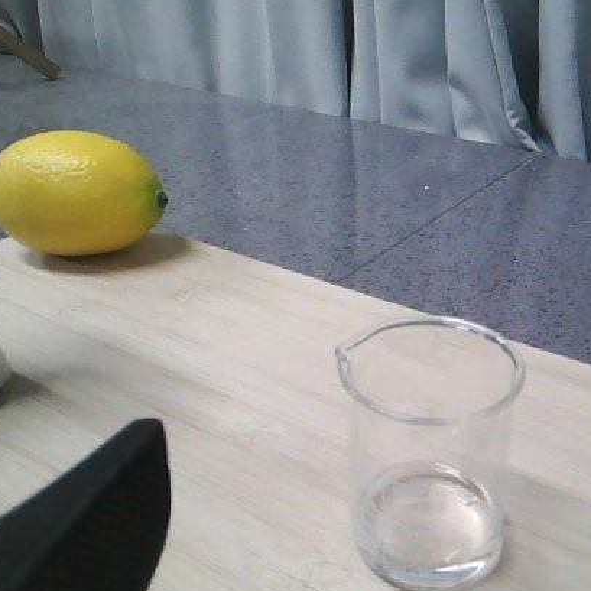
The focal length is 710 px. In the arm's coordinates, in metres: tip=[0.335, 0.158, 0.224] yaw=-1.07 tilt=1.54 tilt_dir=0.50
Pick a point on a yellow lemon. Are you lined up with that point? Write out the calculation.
Yellow lemon: pixel (71, 192)
Going straight down, the gripper lands: below the image
Gap right in the image ≈ -0.151 m
Gap up in the image ≈ 0.232 m
Image right, in the arm's axes = (cos(yaw), sin(yaw)) = (cos(-1.07), sin(-1.07)) = (0.480, -0.877)
Image up, in the arm's axes = (-sin(yaw), cos(yaw)) = (0.877, 0.480)
Move = gap right · image right + gap up · image up = -0.151 · (0.480, -0.877) + 0.232 · (0.877, 0.480) = (0.131, 0.244) m
New position = tip + move = (0.335, 0.158) + (0.131, 0.244) = (0.466, 0.402) m
Length of the move = √(0.131² + 0.244²) = 0.277 m
Lined up (within 0.02 m)? 0.277 ≥ 0.02, so no
